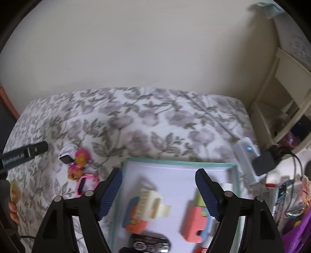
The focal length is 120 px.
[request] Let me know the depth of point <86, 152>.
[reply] roughly 9.1 inches
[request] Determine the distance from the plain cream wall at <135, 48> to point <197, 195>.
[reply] roughly 16.4 inches
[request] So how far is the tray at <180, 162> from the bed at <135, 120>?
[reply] roughly 6.3 inches
